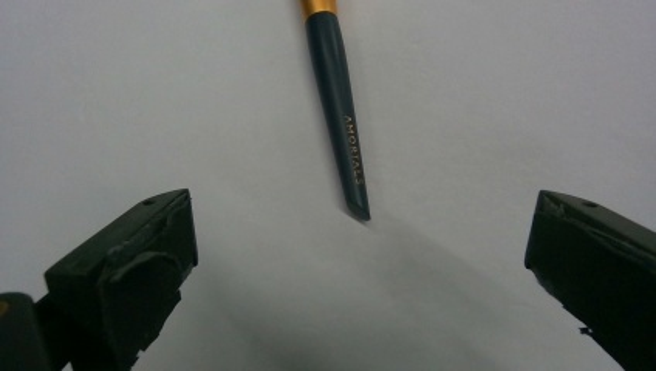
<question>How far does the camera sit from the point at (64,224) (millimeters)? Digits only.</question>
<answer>159</answer>
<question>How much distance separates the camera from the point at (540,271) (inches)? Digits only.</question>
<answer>3.3</answer>
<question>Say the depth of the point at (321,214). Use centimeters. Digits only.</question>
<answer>15.0</answer>
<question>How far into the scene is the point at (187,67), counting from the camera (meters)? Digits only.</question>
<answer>0.175</answer>
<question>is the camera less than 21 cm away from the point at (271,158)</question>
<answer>Yep</answer>
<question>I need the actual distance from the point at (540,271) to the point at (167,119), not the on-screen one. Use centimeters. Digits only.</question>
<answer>16.7</answer>
